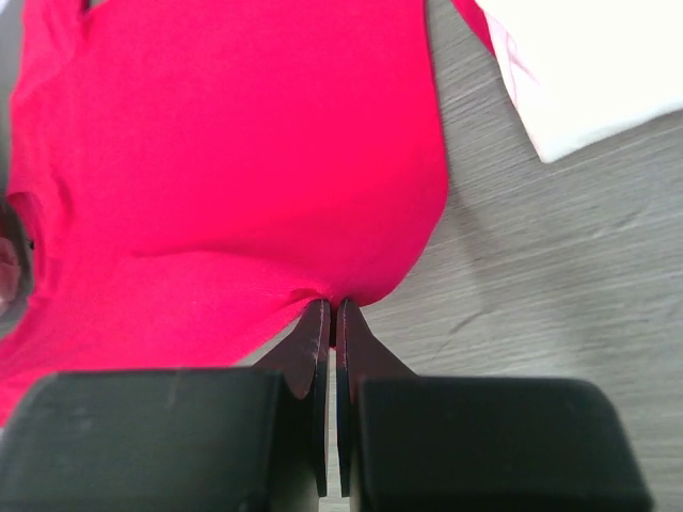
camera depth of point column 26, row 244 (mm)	582
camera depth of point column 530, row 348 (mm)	244
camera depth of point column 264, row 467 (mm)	38
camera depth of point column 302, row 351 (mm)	92
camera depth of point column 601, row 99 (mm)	172
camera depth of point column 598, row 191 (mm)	220
